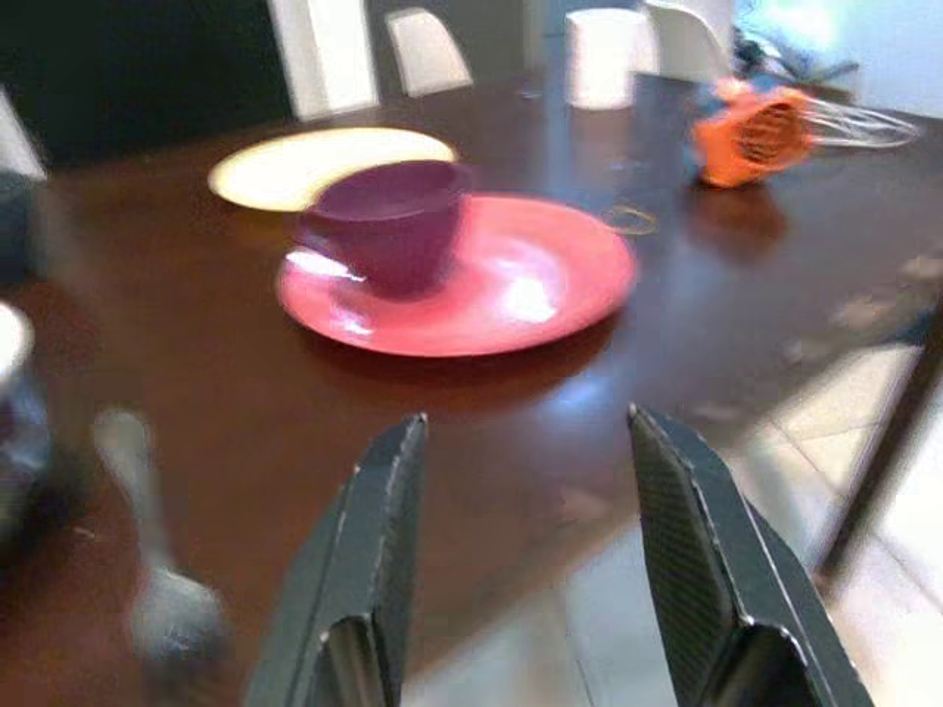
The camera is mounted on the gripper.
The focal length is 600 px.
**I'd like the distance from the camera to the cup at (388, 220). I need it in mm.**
About 319 millimeters.

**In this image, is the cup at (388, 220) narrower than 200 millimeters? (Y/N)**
Y

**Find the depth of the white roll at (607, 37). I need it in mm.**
Depth: 682 millimeters.

